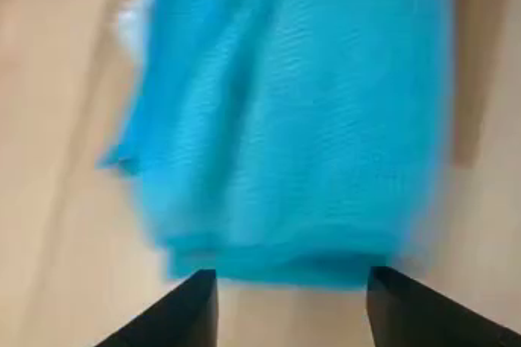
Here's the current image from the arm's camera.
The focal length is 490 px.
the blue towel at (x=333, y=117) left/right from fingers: right 0.5in
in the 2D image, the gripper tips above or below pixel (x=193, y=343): above
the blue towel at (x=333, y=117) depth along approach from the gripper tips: 1.0in
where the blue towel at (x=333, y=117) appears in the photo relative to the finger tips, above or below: above
